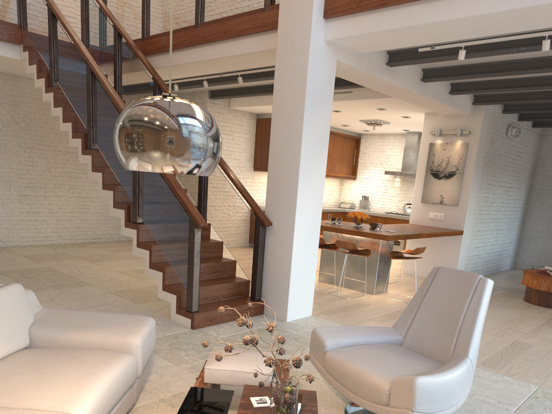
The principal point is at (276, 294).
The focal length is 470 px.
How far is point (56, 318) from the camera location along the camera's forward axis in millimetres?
3085

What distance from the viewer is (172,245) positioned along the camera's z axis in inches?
189

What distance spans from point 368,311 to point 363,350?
273 centimetres

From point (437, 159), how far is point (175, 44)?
4572 millimetres

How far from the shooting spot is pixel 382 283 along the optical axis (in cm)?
688

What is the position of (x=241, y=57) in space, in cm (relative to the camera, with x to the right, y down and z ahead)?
(-40, -279, 554)

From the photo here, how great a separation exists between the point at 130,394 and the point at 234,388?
80 centimetres

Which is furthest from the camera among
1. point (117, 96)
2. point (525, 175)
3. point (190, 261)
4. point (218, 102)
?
point (525, 175)

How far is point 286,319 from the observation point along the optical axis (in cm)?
515

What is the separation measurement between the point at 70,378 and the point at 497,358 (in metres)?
3.83

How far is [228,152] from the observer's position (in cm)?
952

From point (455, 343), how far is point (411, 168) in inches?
343

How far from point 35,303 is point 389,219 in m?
9.19

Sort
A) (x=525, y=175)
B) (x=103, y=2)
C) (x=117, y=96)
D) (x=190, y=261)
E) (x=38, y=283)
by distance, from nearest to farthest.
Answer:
1. (x=190, y=261)
2. (x=117, y=96)
3. (x=38, y=283)
4. (x=103, y=2)
5. (x=525, y=175)

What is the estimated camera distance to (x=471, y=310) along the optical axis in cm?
303

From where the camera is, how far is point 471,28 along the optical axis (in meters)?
3.97

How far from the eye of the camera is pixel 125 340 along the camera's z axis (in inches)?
115

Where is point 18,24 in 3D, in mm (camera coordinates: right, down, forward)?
(-3535, -3702, 6441)

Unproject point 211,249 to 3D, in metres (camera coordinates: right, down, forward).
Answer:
(-0.76, -0.53, 5.57)

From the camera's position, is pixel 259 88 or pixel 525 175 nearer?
pixel 259 88

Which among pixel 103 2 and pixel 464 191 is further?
pixel 464 191

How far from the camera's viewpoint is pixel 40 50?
20.5 ft

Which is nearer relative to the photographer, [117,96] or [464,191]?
[117,96]
